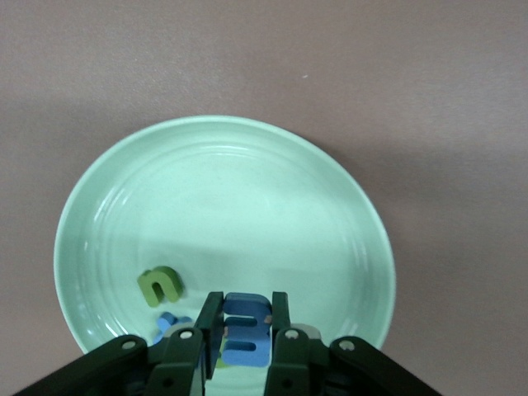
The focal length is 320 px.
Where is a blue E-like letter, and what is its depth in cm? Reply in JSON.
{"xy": [246, 328], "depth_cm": 14.9}
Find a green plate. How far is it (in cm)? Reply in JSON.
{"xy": [223, 190], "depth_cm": 19.4}
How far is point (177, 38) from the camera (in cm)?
18.0
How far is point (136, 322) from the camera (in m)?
0.22
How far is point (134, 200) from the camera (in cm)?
19.7
